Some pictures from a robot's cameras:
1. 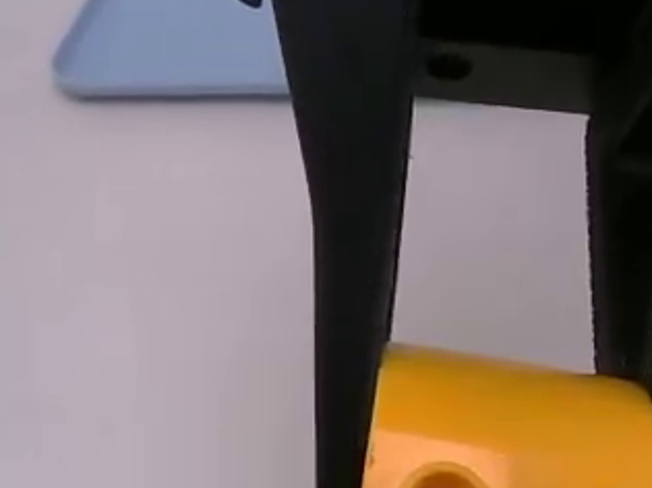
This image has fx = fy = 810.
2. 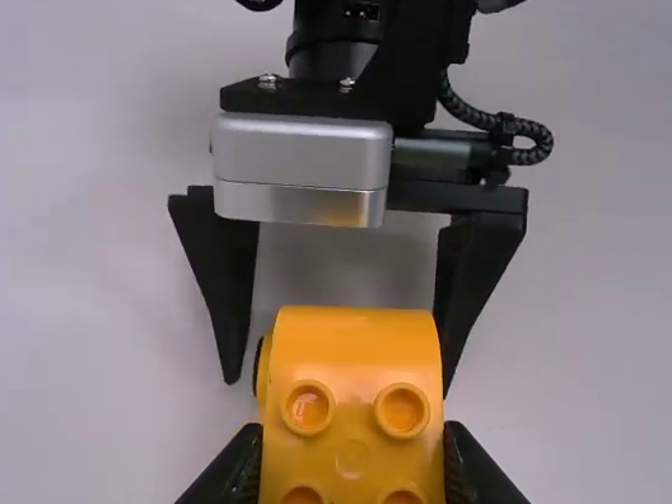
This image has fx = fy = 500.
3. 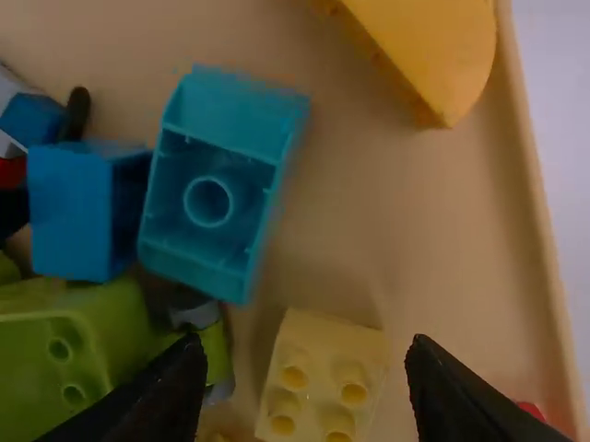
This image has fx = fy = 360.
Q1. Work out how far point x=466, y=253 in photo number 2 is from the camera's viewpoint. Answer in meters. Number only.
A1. 0.173

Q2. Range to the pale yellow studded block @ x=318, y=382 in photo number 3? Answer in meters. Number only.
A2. 0.100

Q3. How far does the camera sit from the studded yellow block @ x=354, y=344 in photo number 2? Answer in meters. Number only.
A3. 0.098

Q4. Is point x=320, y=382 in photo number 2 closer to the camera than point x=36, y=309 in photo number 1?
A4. Yep.

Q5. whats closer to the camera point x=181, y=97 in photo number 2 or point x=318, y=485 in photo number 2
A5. point x=318, y=485 in photo number 2

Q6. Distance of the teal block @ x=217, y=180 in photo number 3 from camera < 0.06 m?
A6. Nope.

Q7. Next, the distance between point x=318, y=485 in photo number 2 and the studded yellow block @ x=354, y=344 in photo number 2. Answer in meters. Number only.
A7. 0.027

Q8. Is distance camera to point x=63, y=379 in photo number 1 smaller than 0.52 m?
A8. Yep.

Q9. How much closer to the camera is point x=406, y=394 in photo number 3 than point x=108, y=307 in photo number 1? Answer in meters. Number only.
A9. 0.297

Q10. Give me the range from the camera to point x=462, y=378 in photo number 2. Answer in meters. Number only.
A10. 0.222

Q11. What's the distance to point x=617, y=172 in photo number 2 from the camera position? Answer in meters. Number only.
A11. 0.283

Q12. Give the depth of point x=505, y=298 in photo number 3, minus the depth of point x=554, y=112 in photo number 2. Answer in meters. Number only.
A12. -0.199

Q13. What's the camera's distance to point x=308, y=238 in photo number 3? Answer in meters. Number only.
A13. 0.112

